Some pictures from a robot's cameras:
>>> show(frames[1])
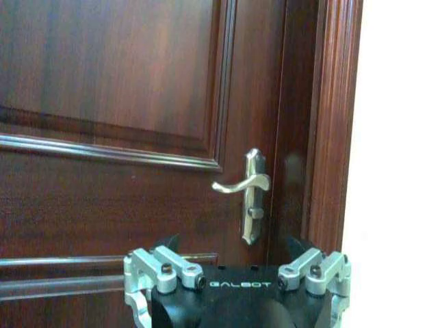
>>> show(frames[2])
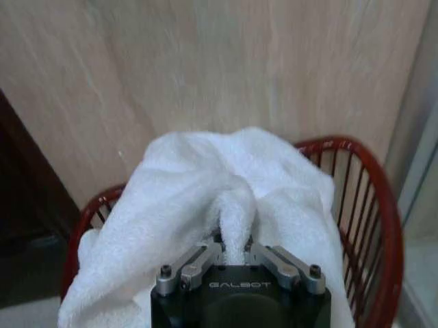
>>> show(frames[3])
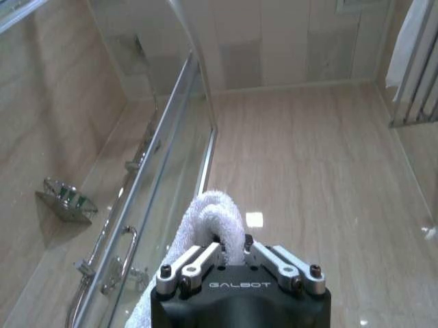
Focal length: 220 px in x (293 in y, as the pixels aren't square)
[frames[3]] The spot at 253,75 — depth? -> It's 64.7 inches away.
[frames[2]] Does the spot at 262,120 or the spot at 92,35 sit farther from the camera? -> The farther one is the spot at 262,120.
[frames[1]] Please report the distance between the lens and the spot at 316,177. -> Roughly 14.8 inches from the viewpoint.
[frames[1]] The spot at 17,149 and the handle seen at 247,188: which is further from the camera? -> The handle seen at 247,188 sits farther back.
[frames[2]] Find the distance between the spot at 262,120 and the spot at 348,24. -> I'd say 4.8 inches.
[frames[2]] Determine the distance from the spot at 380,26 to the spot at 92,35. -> Roughly 12.2 inches.
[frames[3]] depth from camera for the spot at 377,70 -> Its depth is about 58.4 inches.
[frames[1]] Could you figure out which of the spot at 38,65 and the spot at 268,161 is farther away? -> That's the spot at 268,161.
